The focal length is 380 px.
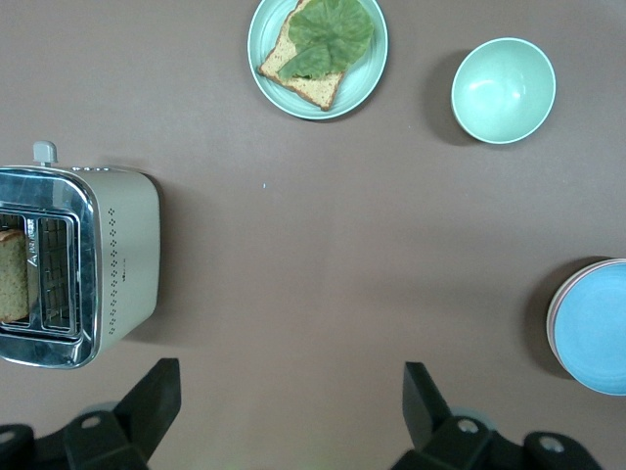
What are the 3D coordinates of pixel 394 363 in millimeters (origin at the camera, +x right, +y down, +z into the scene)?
(130, 206, 628)

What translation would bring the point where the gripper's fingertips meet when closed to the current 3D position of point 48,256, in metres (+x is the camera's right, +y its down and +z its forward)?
(-0.321, -0.041, 0.301)

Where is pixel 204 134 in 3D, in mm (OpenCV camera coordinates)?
(-171, -161, 583)

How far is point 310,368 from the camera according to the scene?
0.64 metres

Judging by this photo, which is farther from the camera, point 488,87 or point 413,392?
point 488,87

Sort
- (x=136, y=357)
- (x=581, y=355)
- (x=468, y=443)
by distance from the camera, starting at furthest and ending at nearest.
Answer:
(x=136, y=357), (x=581, y=355), (x=468, y=443)

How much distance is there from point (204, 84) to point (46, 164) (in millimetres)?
242

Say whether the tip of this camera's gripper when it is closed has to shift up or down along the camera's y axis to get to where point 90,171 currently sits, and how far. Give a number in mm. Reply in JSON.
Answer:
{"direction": "up", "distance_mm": 148}

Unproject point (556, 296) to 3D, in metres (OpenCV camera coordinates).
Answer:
(0.364, 0.086, 0.571)

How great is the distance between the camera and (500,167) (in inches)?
22.24

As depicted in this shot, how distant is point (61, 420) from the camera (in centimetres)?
68.6

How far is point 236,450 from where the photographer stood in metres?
0.68

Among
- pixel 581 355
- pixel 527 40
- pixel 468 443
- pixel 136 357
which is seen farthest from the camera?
pixel 136 357

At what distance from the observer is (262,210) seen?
0.60 metres

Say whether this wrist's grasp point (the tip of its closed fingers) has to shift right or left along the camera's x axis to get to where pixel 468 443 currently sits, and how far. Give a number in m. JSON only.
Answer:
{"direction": "right", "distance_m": 0.050}

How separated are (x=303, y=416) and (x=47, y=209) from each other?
0.50 metres

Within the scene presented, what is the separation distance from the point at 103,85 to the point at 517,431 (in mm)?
874

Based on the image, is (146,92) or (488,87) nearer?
(488,87)

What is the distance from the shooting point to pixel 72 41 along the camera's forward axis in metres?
0.57

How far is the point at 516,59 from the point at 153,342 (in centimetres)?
70.8

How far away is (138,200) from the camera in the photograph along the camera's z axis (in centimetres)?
53.3

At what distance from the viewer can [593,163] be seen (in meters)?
0.56

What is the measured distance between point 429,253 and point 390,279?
0.07m

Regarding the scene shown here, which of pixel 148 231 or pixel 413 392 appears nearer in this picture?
pixel 413 392

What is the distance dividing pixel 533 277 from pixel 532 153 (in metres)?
0.19

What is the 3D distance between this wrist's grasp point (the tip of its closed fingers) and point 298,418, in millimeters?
552

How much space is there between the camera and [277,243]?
23.81 inches
